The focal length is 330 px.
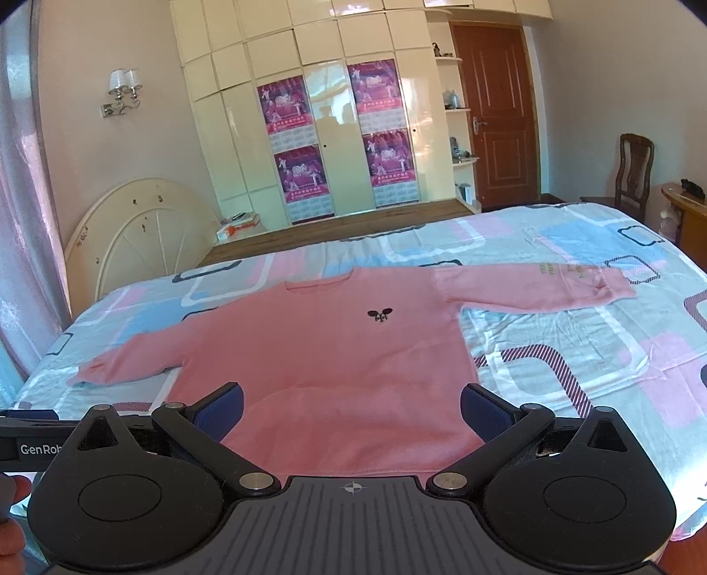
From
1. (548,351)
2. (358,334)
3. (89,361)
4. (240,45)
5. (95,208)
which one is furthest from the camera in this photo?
(240,45)

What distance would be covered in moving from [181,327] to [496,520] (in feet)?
2.590

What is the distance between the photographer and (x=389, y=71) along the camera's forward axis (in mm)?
2226

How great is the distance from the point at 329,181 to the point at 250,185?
712mm

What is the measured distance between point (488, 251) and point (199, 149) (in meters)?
2.692

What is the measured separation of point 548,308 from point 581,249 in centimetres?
26.0

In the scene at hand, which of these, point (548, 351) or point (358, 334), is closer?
point (548, 351)

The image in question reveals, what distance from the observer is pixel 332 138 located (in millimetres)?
2531

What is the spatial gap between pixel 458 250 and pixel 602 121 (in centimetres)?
265.5

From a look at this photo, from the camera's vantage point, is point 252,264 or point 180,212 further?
point 180,212

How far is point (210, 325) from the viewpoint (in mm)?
683

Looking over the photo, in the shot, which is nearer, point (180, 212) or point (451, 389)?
point (451, 389)

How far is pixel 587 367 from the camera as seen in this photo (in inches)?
14.84

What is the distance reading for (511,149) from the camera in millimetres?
2990

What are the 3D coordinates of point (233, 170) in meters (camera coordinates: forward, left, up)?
(2.625, 1.068, 1.200)

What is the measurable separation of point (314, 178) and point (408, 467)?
2728 mm

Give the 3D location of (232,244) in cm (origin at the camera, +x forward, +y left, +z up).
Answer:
(241.6, 94.3, 47.2)

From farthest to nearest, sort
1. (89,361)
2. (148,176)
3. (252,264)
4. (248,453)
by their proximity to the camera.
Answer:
(148,176)
(252,264)
(89,361)
(248,453)

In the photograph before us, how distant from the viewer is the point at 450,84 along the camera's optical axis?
255.3cm

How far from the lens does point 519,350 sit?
1.455 ft

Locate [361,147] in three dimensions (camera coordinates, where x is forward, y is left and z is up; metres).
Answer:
(2.577, -0.068, 1.340)

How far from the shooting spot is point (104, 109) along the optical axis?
1220 mm

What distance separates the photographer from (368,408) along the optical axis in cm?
41.0
